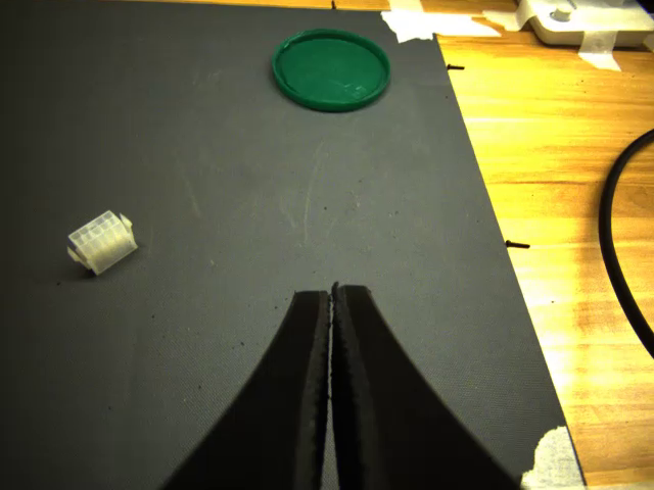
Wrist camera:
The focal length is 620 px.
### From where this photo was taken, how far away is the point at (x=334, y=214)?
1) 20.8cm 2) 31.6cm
2)

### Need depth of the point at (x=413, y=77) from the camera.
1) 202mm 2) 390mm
2)

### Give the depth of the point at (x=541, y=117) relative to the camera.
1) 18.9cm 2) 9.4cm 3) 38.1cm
3)

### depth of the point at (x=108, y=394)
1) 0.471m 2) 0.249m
2)

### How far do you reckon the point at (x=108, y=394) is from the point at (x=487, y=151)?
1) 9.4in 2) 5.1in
1)

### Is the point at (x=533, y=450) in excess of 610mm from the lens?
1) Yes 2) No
2)

